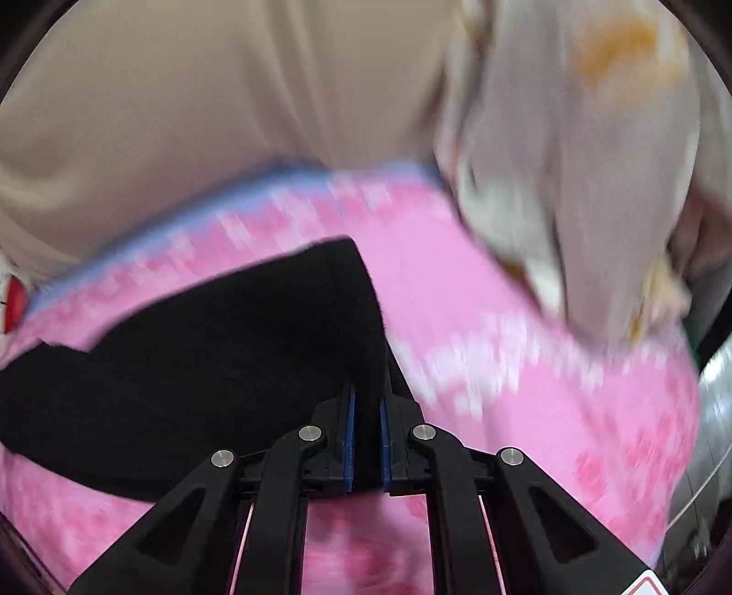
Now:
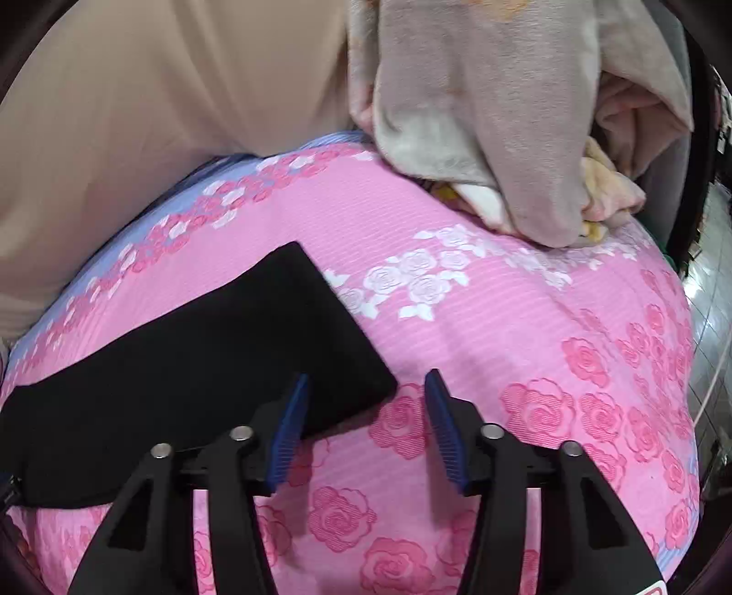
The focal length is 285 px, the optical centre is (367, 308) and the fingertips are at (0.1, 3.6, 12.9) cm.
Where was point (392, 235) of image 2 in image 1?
[458, 309]
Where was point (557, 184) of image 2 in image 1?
[618, 288]
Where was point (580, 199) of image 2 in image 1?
[633, 303]
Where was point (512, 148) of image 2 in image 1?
[587, 241]
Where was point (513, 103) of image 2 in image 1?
[599, 200]
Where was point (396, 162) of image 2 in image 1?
[474, 225]
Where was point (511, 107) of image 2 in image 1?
[596, 203]
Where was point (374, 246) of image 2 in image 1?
[439, 317]
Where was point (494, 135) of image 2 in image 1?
[573, 224]
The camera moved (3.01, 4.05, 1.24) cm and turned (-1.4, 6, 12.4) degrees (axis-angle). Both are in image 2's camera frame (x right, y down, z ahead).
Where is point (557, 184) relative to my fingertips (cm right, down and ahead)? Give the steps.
In image 1: (618, 288)
Lens distortion: too large to triangulate
Estimated depth: about 19.3 cm
Right of the camera: about 17.0 cm
Down from the camera: about -11.0 cm
From the fingertips = (right, down, depth) - fingertips = (17.0, -11.0, 19.3) - (0.1, 3.6, 12.9) = (16.9, -14.6, 6.4) cm
Between the fingers? no
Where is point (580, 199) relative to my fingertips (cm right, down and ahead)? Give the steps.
In image 1: (633, 303)
Lens distortion: too large to triangulate
Estimated depth: about 20.0 cm
Right of the camera: about 20.4 cm
Down from the camera: about -10.4 cm
From the fingertips = (right, down, depth) - fingertips = (20.4, -10.4, 20.0) - (0.1, 3.6, 12.9) = (20.3, -14.0, 7.1) cm
Between the fingers? no
